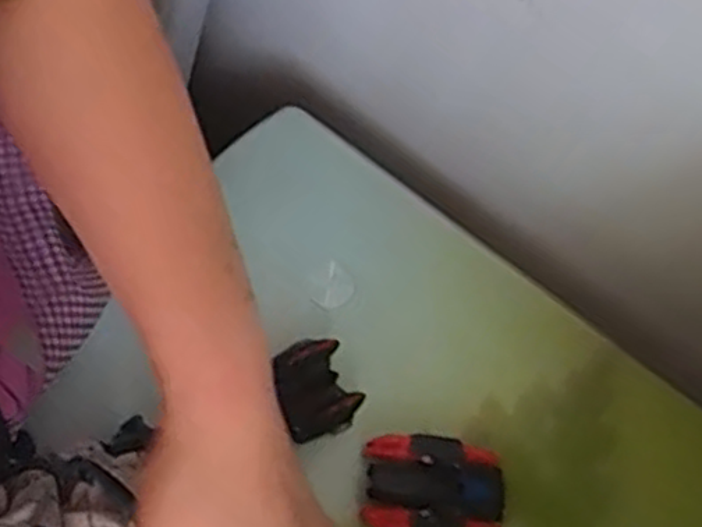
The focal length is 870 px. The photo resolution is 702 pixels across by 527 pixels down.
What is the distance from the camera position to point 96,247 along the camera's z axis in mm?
348

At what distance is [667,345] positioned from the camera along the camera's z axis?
0.61m

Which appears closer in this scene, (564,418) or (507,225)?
(564,418)

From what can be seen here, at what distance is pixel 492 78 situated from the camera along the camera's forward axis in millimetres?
532

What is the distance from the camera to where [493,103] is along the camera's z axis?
21.55 inches

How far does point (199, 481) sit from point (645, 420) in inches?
12.84

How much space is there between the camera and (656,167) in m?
0.53

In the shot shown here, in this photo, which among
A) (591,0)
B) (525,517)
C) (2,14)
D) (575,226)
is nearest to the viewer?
(2,14)

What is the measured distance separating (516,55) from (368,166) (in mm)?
126

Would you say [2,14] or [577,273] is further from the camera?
[577,273]

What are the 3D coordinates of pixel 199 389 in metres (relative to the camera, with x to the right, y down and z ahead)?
(-0.059, 0.049, 0.333)

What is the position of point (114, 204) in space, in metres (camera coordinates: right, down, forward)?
(-0.092, -0.023, 0.332)

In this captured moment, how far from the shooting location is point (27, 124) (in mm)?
338

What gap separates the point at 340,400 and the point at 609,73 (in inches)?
9.04

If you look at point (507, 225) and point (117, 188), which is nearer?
point (117, 188)

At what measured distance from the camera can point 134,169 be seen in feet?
1.07

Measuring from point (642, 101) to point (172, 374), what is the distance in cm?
30.4

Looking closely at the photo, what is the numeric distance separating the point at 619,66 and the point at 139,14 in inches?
10.25

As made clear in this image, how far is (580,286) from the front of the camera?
24.47 inches

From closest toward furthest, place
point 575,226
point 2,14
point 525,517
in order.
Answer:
point 2,14
point 525,517
point 575,226

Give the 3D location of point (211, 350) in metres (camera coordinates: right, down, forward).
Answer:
(-0.055, 0.034, 0.334)

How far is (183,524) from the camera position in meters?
0.33

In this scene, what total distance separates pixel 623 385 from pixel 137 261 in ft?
1.12
